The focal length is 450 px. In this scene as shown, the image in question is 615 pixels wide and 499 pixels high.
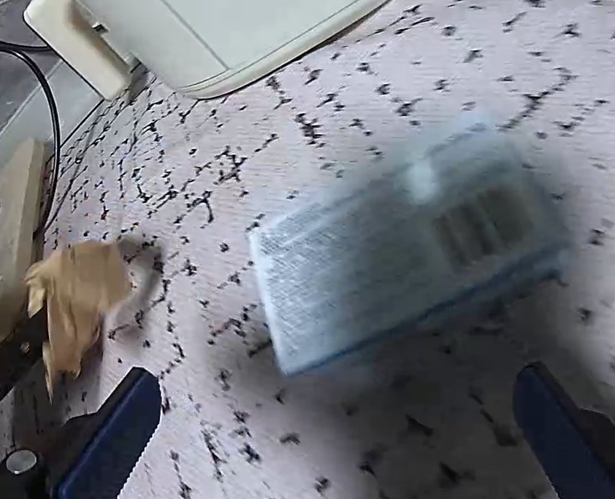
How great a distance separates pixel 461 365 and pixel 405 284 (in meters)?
0.035

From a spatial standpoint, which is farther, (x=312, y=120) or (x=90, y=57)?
(x=90, y=57)

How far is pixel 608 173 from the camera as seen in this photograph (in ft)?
0.442

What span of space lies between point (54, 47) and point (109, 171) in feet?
0.349

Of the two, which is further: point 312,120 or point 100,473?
point 312,120

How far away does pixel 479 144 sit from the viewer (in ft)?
0.468

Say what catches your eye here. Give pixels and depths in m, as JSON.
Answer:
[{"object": "carton", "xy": [409, 244], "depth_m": 0.142}, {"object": "tape", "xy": [77, 302], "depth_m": 0.182}]

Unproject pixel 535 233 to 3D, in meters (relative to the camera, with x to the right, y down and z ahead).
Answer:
(0.067, -0.004, 0.122)

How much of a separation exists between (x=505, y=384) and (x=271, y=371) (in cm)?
9.1

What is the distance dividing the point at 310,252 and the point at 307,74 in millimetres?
122

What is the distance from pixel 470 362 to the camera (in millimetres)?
139

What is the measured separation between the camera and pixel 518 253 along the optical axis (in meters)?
0.123

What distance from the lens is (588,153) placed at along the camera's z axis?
0.142 m

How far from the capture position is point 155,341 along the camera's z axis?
8.62 inches

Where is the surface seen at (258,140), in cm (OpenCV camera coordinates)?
(-2.6, -5.9, 23.7)

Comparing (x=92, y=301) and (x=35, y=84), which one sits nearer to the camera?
(x=92, y=301)

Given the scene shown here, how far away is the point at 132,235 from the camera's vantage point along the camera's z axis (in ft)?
0.868

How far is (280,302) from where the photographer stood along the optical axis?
15.9 centimetres
